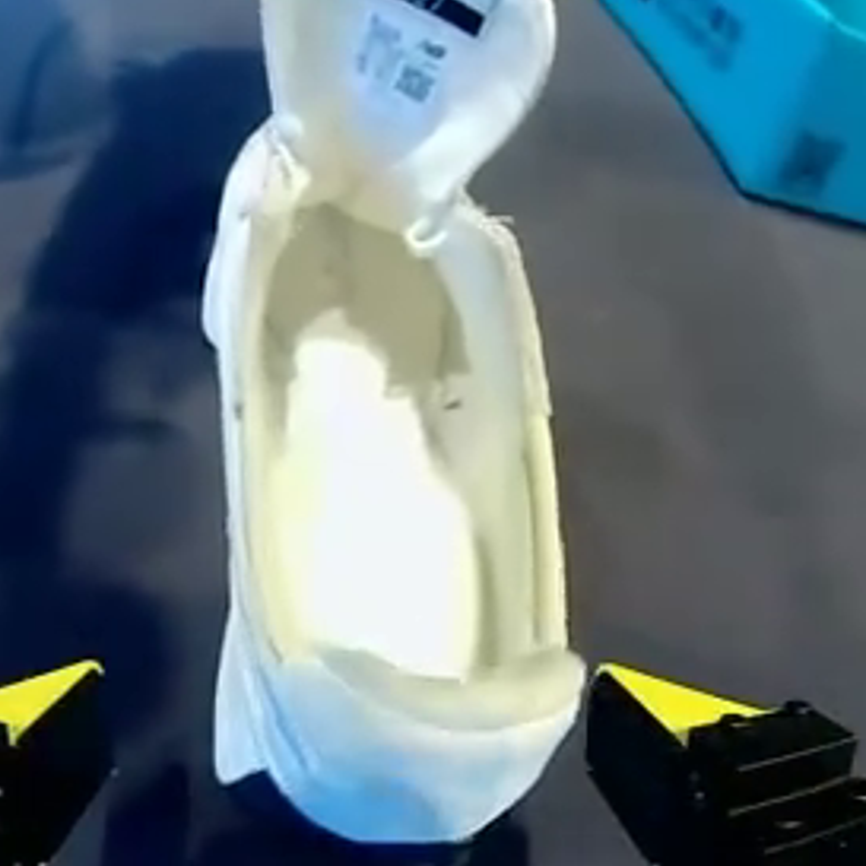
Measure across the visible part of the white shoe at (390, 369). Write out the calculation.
Actual size ≈ 7.4 cm
Opposite edges: (221, 374), (542, 365)
Apparent size = √((542 - 221)² + (374 - 365)²) = 321 px
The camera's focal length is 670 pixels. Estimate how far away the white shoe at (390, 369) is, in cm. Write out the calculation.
Distance = focal length × actual size / apparent size = 670 × 7.4 / 321 = 15.4 cm
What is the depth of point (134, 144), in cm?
34.3
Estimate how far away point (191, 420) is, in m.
0.248
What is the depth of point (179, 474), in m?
0.235
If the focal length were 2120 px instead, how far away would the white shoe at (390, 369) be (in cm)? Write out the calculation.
Distance = focal length × actual size / apparent size = 2120 × 7.4 / 321 = 48.9 cm
